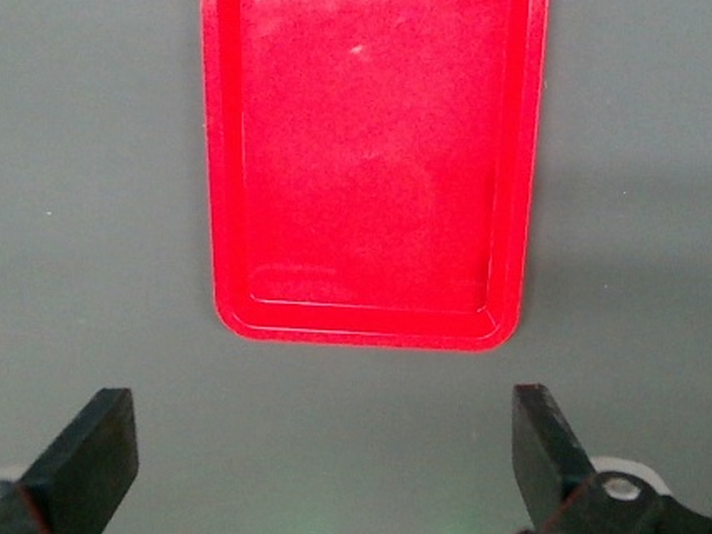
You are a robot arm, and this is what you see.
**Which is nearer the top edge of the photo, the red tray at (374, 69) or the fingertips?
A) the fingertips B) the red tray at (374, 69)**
B)

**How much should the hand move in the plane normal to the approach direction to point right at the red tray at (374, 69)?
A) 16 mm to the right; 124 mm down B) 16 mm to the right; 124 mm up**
B)

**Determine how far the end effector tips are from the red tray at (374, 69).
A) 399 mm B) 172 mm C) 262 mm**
A)

